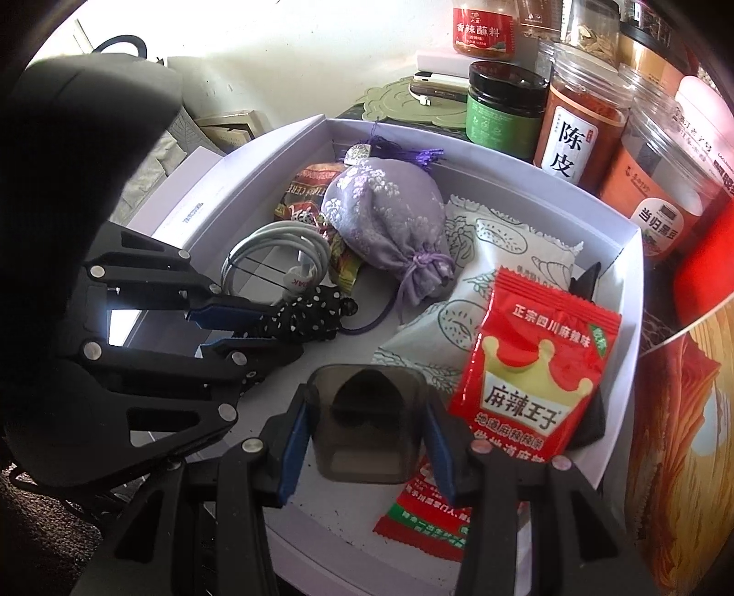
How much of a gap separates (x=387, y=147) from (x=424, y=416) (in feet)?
0.50

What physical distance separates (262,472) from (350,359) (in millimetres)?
87

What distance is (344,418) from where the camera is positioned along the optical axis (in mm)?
101

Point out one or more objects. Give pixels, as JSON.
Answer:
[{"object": "red packet", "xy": [536, 366]}]

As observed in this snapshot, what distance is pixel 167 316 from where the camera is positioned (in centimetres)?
14.0

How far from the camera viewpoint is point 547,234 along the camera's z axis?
13.0 cm

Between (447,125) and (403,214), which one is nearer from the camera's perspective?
(403,214)

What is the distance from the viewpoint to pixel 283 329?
5.54 inches

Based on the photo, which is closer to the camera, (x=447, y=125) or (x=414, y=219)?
(x=414, y=219)

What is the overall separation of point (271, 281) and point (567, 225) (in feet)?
0.60

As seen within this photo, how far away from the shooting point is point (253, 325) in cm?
14.2

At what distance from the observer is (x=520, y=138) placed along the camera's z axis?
143mm

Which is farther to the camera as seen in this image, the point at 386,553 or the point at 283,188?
the point at 283,188

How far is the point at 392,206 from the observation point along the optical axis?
0.12 m

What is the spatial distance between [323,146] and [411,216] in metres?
0.11

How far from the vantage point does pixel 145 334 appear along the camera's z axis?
0.424 ft

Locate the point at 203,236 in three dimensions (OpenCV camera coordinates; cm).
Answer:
(-9.5, -4.7, 14.1)

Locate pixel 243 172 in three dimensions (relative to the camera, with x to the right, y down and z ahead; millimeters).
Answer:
(-76, -91, 149)
